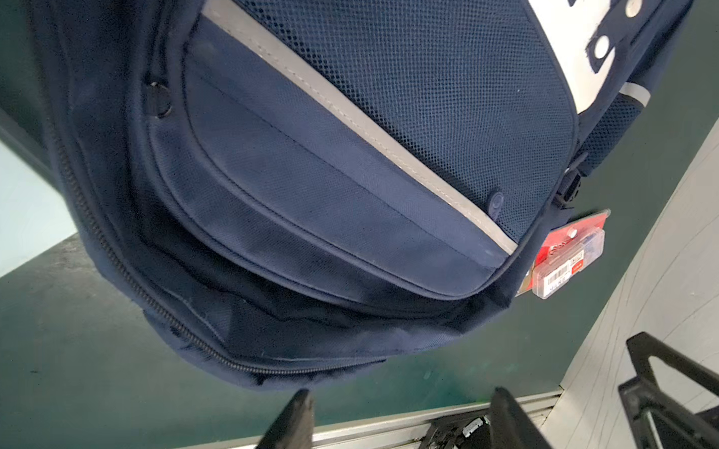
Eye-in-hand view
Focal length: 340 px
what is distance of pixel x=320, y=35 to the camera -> Roughly 128 millimetres.
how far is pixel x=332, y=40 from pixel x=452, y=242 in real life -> Somewhere around 125 millimetres.
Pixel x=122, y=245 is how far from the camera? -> Roughly 130 millimetres.
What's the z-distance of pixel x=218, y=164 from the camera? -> About 139 millimetres from the camera.
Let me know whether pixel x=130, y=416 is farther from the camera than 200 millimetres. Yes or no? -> Yes
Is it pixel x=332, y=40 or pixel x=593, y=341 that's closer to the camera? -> That would be pixel x=332, y=40.
